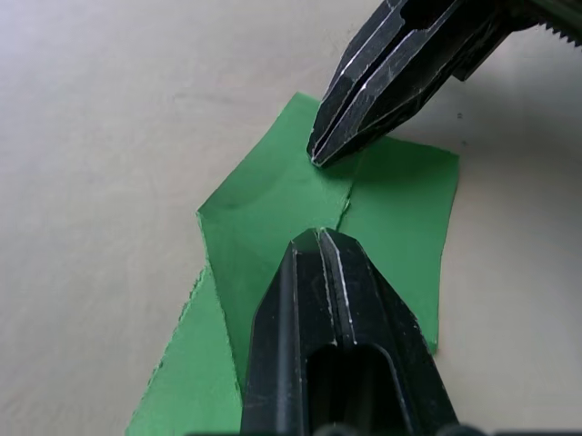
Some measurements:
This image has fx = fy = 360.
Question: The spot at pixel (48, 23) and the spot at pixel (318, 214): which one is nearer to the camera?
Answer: Going with the spot at pixel (318, 214).

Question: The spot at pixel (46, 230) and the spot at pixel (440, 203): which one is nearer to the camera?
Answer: Going with the spot at pixel (46, 230).

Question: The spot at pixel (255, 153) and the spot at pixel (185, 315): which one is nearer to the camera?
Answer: Going with the spot at pixel (185, 315).

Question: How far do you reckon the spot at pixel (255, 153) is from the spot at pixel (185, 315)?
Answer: roughly 6.3 cm

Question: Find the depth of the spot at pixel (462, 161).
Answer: That's 13.9 cm.

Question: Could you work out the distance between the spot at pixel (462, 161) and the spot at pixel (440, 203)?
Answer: They're about 2.4 cm apart.

